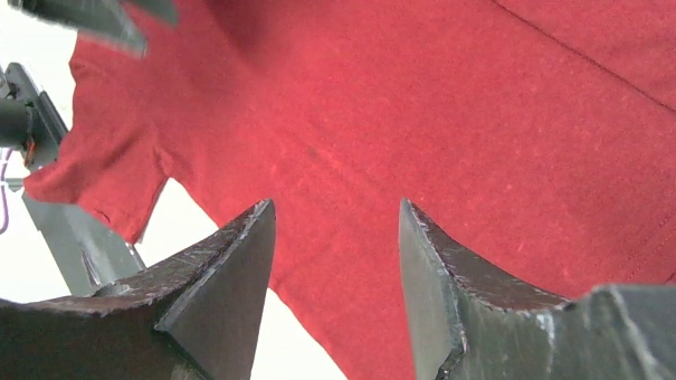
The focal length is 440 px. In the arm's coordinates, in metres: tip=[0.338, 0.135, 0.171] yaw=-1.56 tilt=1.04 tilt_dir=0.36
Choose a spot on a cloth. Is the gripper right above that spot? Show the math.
Cloth: at (338, 81)
Where the gripper would land: (467, 198)
Error right in the picture ≈ -0.098 m
Error up in the picture ≈ 0.089 m
Picture right, in the arm's axes = (cos(yaw), sin(yaw)) = (cos(-1.56), sin(-1.56)) = (0.011, -1.000)
Picture up, in the arm's axes = (-sin(yaw), cos(yaw)) = (1.000, 0.011)
Move = error right · picture right + error up · picture up = -0.098 · (0.011, -1.000) + 0.089 · (1.000, 0.011) = (0.088, 0.099) m
Target = tip + move = (0.338, 0.135) + (0.088, 0.099) = (0.426, 0.234) m
Length of the move = √(0.088² + 0.099²) = 0.132 m
Lined up (within 0.02 m)? 0.132 ≥ 0.02, so no
